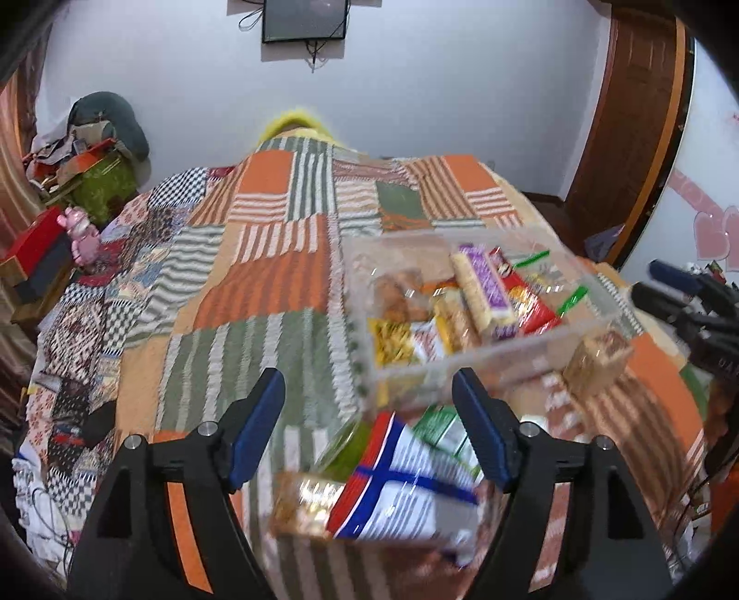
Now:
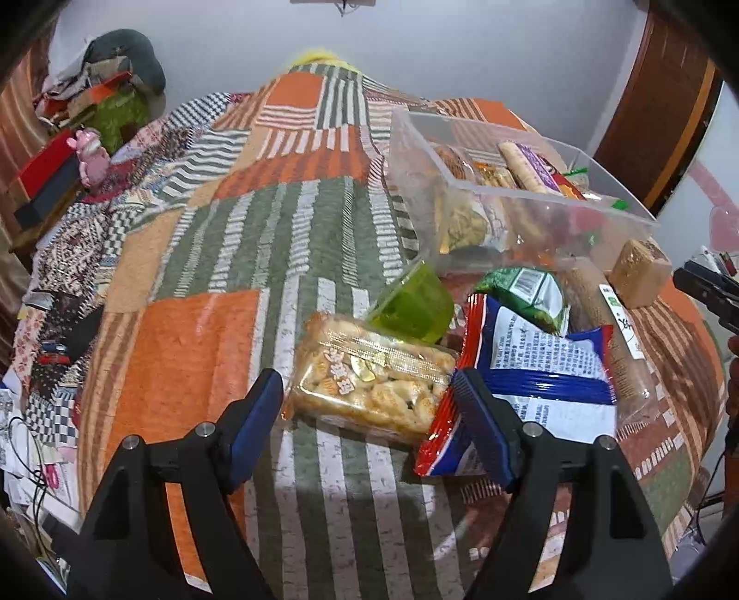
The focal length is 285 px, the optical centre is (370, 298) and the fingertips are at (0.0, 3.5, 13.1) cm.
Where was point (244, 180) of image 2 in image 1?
[219, 306]
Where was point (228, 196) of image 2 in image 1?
[207, 327]
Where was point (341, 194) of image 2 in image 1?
[300, 335]
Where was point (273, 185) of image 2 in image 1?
[243, 320]
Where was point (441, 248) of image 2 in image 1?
[381, 402]
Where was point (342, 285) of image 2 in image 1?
[305, 430]
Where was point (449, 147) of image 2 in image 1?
[395, 279]
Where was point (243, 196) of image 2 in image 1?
[219, 330]
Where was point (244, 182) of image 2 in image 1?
[219, 309]
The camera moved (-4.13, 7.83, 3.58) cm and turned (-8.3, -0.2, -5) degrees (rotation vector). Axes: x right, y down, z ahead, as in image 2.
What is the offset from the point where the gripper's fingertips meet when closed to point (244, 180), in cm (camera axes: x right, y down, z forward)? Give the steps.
In image 1: (219, 306)
Lens distortion: too large to triangulate
Estimated depth ≈ 26.6 cm
Right of the camera ≈ -13.6 cm
Down from the camera ≈ -12.8 cm
Offset = (right, down, depth) - fingertips = (-13.6, -12.8, 26.6) - (0.0, 3.5, 13.1) = (-13.6, -16.3, 13.5) cm
Would closing now pinch that exact spot? no
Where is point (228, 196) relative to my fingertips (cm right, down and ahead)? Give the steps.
In image 1: (207, 327)
Lens distortion: too large to triangulate
Estimated depth ≈ 24.7 cm
Right of the camera ≈ -14.2 cm
Down from the camera ≈ -10.2 cm
Offset = (right, down, depth) - fingertips = (-14.2, -10.2, 24.7) - (0.0, 3.5, 13.1) = (-14.2, -13.7, 11.6) cm
Would closing now pinch that exact spot? no
